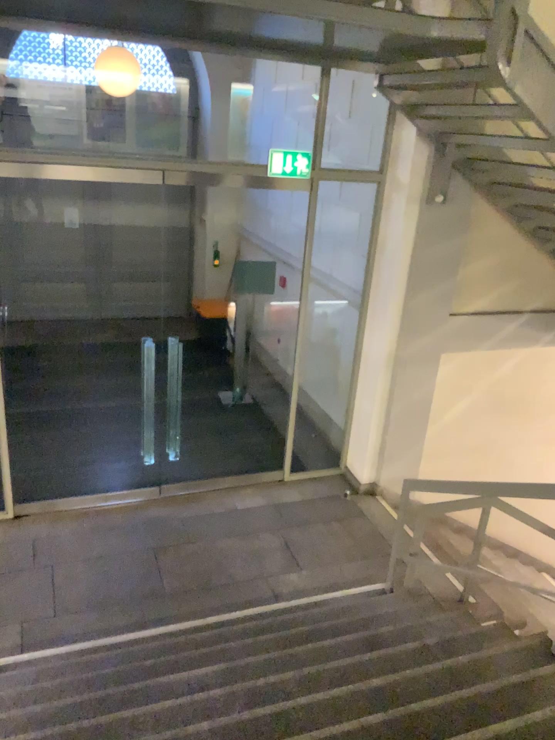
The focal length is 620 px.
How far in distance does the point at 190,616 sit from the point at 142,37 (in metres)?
3.74

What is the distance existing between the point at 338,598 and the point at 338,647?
38.9 inches

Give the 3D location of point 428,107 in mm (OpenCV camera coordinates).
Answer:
(1074, -1808, 4391)

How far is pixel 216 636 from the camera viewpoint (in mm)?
3693

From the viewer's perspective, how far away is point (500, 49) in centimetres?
321

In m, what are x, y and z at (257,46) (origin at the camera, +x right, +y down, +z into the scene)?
(-0.12, -2.06, 4.03)

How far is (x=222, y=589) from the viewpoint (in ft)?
14.9

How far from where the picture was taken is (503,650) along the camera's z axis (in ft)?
10.1

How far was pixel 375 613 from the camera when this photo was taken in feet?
12.6

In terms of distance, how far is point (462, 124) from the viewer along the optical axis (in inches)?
174

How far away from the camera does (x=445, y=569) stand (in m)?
4.73

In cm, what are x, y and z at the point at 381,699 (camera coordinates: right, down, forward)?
(45, 143, 262)

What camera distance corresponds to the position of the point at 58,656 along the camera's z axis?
142 inches

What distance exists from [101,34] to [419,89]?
82.2 inches

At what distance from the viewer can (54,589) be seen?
4.48m
